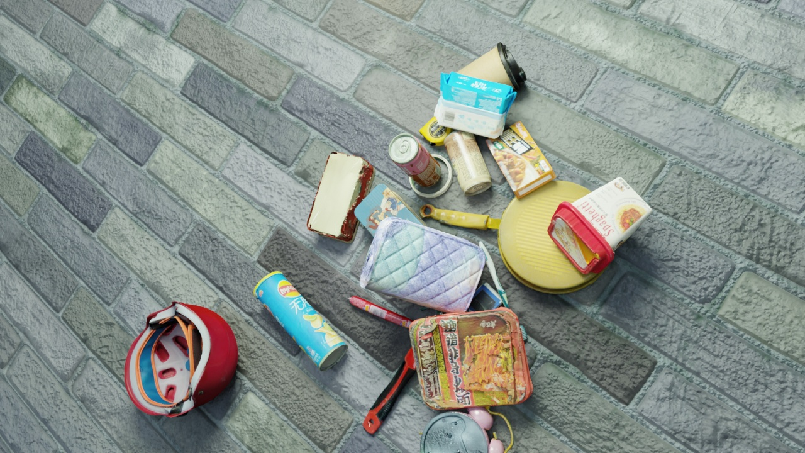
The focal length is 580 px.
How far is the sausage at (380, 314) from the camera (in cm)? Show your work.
Edge pixels: (348, 298), (409, 324)
Real size: about 12.6 cm
Size in the image = sqrt((409 - 348)^2 + (324 - 298)^2) = 66 px
Distance = focal length * real size / size in the image = 580 * 12.6 / 66 = 110.7 cm
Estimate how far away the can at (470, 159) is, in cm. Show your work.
Edge pixels: (454, 130), (479, 193)
Real size: about 12.7 cm
Size in the image = sqrt((479 - 454)^2 + (193 - 130)^2) = 68 px
Distance = focal length * real size / size in the image = 580 * 12.7 / 68 = 108.3 cm
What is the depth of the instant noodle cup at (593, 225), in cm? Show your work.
Edge pixels: (632, 187), (564, 256)
Real size: about 15.2 cm
Size in the image = sqrt((632 - 564)^2 + (256 - 187)^2) = 97 px
Distance = focal length * real size / size in the image = 580 * 15.2 / 97 = 90.9 cm
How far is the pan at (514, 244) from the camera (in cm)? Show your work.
Edge pixels: (420, 216), (583, 186)
Real size: about 29.6 cm
Size in the image = sqrt((583 - 420)^2 + (216 - 186)^2) = 166 px
Distance = focal length * real size / size in the image = 580 * 29.6 / 166 = 103.4 cm
